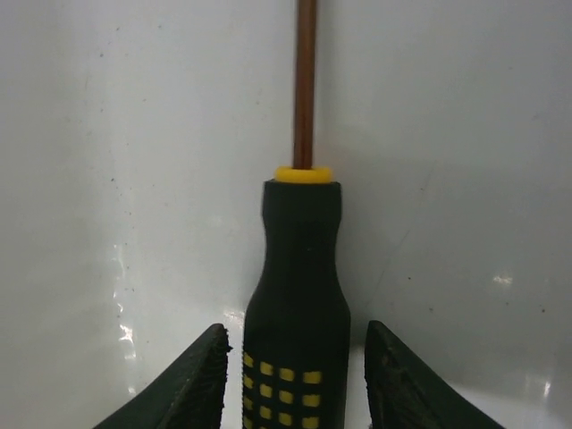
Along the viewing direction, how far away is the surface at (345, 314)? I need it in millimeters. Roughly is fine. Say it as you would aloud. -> Eighty-six millimetres.
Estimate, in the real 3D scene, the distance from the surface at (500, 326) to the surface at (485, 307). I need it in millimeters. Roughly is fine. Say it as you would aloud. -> Six millimetres.
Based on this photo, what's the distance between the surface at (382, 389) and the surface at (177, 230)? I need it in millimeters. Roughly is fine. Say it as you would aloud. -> Seventy-four millimetres.
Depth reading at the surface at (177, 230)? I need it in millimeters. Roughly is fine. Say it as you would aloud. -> One hundred eleven millimetres.
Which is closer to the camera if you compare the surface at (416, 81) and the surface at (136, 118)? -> The surface at (416, 81).
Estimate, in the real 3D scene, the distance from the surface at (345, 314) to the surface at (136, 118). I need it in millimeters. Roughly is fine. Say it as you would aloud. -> Eighty-four millimetres.
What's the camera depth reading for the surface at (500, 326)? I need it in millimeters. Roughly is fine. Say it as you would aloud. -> Eighty-seven millimetres.
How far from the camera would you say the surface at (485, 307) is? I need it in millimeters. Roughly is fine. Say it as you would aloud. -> Eighty-seven millimetres.
